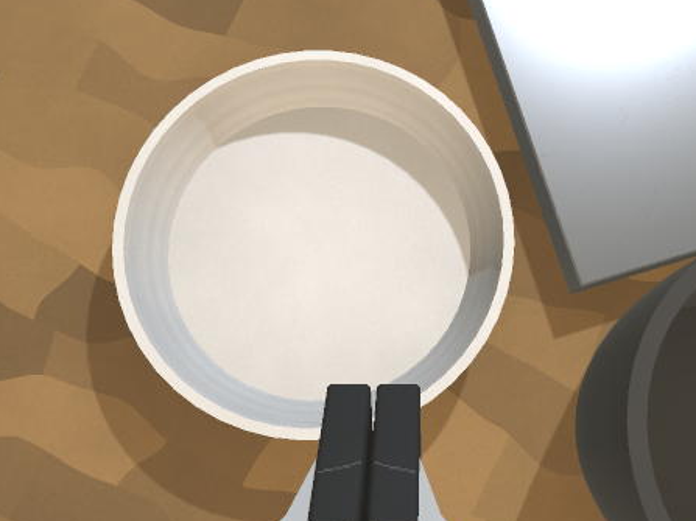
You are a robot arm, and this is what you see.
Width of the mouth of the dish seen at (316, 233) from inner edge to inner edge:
8.9 cm
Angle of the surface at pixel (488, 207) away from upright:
22°
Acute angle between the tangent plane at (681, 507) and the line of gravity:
90°
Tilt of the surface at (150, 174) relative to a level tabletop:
70°
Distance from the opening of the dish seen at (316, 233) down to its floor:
1.5 cm
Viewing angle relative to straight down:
11°
